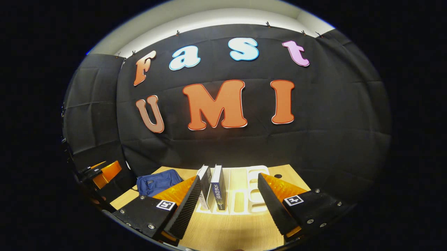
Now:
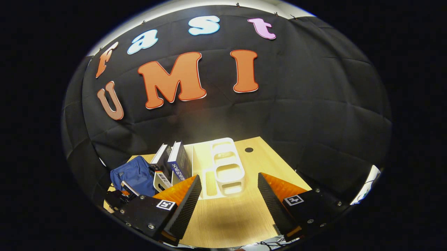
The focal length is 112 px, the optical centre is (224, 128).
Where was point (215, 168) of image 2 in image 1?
[249, 190]
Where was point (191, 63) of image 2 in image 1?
[235, 91]
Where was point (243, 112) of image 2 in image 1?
[278, 141]
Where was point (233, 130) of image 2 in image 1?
[267, 158]
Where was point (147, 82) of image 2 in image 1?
[192, 104]
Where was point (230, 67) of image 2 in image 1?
[269, 97]
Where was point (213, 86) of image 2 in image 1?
[253, 116]
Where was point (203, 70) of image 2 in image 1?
[245, 99]
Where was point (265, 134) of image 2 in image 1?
[294, 162]
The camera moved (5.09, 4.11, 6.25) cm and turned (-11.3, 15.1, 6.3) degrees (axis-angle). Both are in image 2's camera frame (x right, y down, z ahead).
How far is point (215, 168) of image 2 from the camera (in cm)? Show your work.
Match in image 1: (249, 190)
Lens distortion: too large to triangulate
Depth by eye ≈ 35.1 cm
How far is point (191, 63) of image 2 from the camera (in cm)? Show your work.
Match in image 1: (235, 91)
Lens distortion: too large to triangulate
Depth by eye ≈ 46.8 cm
